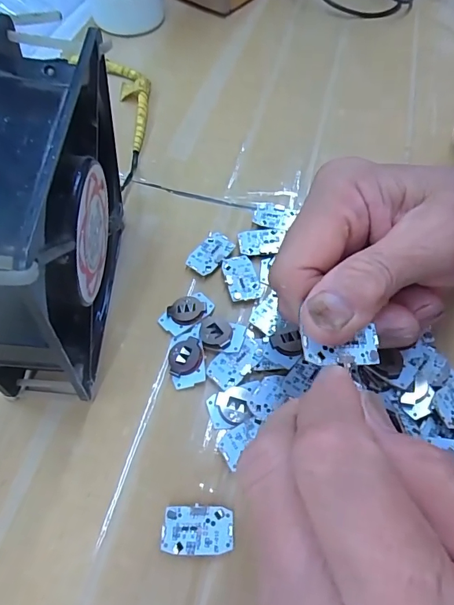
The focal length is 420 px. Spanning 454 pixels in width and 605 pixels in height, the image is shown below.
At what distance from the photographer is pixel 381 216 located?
167 mm

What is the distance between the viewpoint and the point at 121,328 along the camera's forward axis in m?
0.230

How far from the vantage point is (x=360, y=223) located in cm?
16.6

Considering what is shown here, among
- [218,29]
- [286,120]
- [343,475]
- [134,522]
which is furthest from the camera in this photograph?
[218,29]

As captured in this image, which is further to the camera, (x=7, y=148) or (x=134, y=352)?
(x=134, y=352)

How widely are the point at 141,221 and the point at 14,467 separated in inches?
6.04

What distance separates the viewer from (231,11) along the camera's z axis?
38.9cm

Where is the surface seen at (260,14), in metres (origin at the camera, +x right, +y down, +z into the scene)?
(0.032, -0.275, 0.400)

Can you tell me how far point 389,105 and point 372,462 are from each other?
322 mm

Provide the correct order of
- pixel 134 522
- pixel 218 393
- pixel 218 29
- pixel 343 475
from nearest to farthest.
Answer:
pixel 343 475 → pixel 134 522 → pixel 218 393 → pixel 218 29

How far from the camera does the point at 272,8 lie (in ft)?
1.344

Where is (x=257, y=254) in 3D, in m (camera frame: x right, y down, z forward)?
(0.018, -0.029, 0.250)

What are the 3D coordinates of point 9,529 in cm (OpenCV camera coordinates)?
(-9.3, 9.7, 17.9)

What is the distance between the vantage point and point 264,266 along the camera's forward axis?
249 millimetres

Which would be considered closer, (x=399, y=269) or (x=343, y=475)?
(x=343, y=475)

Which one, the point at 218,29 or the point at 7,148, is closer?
the point at 7,148

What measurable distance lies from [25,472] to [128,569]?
0.205ft

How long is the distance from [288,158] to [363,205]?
0.153m

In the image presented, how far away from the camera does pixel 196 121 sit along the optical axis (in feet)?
1.036

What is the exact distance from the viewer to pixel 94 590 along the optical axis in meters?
0.172

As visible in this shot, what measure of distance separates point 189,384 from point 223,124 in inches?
8.06

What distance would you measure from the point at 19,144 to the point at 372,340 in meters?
0.138

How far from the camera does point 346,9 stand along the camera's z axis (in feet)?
1.298
